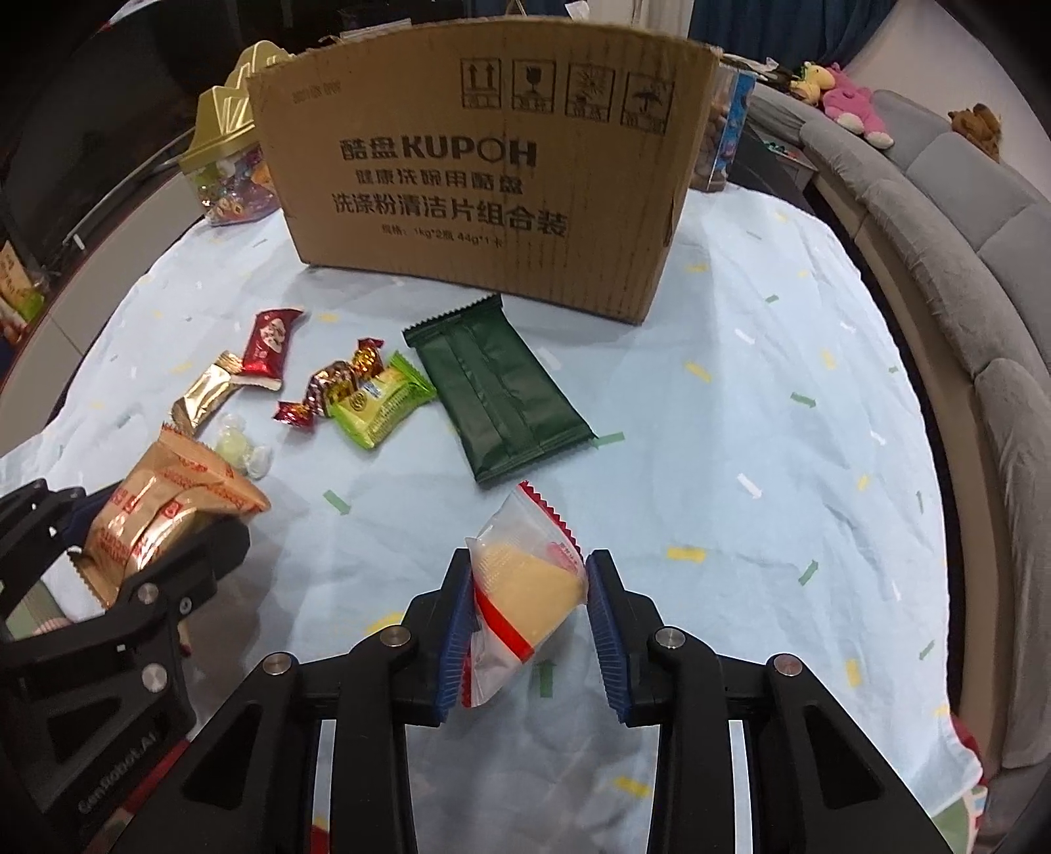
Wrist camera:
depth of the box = 15 centimetres
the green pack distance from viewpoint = 17 centimetres
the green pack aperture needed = 5 centimetres
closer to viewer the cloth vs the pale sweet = The pale sweet
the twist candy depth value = 16 centimetres
